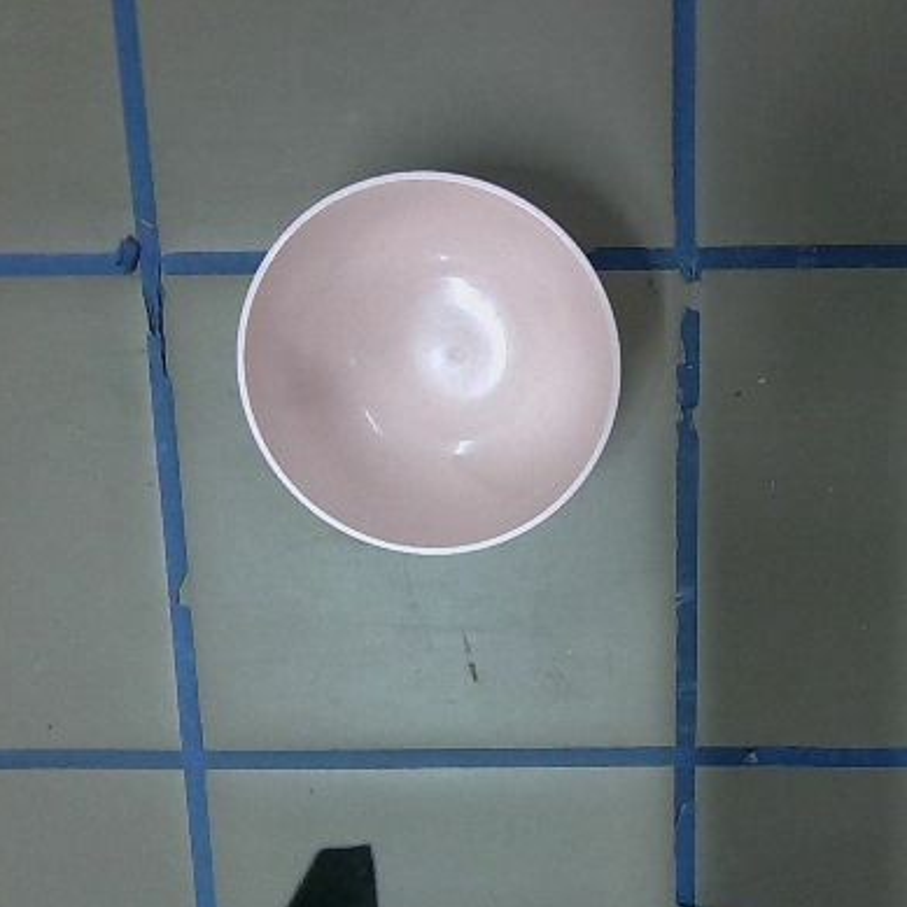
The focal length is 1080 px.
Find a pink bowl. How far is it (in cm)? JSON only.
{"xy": [430, 346], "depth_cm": 47.8}
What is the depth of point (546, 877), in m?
0.541
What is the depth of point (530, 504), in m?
0.441
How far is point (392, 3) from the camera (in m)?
0.459
